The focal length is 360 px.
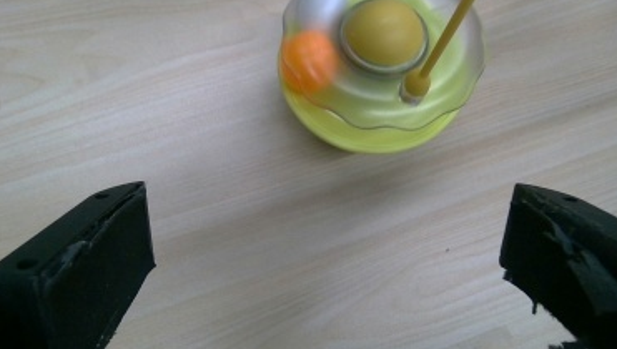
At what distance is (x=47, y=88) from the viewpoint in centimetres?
18.3

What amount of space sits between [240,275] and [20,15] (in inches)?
7.30

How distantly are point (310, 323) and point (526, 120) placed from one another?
169 millimetres

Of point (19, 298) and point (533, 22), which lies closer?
point (19, 298)

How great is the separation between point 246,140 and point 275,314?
90mm

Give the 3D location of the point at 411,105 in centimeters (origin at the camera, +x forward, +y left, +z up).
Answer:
(14.1, -4.0, 2.7)

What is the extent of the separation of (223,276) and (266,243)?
0.087ft

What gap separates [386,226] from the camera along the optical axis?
0.191 metres

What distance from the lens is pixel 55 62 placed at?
0.187 meters

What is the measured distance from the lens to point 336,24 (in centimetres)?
15.0

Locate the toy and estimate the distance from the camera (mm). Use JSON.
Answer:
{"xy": [381, 63], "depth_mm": 145}

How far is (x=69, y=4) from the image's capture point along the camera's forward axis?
0.641 ft

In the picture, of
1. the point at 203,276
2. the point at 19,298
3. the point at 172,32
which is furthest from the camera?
the point at 172,32

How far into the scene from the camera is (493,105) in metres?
0.216

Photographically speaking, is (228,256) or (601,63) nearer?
(228,256)

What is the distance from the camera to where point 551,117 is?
0.719 ft

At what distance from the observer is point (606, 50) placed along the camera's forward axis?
0.235m

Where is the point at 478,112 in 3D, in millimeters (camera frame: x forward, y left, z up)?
(214, -98, 36)
